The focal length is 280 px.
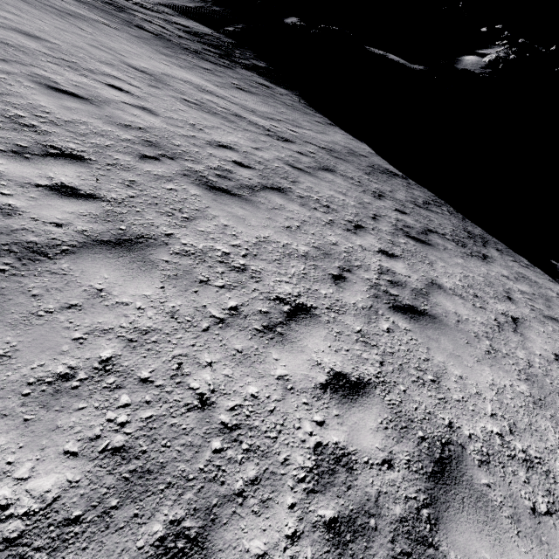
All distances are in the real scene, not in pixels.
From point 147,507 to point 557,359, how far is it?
764 centimetres

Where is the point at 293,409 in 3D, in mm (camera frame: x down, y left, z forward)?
(1177, -131, 2537)

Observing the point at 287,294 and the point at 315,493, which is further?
the point at 287,294

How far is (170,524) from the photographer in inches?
65.2

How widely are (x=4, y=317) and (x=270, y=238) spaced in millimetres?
3401

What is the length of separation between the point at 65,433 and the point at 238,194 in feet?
15.4

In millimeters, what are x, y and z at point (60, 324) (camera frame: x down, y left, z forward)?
(366, 1778, 2271)

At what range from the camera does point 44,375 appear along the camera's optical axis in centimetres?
196

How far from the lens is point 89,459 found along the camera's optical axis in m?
1.73

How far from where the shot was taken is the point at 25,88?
17.4 ft

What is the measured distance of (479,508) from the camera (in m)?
2.54

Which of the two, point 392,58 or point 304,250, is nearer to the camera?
point 304,250

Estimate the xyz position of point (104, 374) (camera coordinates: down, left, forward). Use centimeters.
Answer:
(72, 133, 212)

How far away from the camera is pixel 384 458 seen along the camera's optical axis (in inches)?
99.8

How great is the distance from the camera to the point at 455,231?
1070cm

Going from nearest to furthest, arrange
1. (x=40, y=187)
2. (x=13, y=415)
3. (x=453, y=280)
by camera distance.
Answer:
1. (x=13, y=415)
2. (x=40, y=187)
3. (x=453, y=280)

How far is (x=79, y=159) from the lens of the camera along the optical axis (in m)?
4.24

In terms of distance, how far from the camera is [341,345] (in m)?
3.45

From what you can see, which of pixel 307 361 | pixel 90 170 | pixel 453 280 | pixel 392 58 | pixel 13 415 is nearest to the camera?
pixel 13 415

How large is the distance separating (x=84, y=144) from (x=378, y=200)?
8.38 metres

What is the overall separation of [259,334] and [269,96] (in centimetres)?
1592

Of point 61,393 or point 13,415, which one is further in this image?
point 61,393

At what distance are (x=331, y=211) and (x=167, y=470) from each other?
6.28 metres
